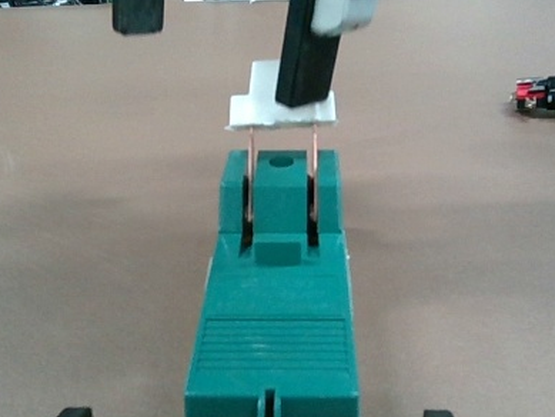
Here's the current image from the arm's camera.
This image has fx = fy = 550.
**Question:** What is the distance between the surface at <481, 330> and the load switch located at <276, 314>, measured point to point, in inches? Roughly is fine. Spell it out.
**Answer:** three inches

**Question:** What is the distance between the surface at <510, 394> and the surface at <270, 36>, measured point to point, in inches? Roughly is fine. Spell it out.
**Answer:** seventeen inches

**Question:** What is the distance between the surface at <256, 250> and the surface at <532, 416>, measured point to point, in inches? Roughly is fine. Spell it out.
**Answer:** four inches

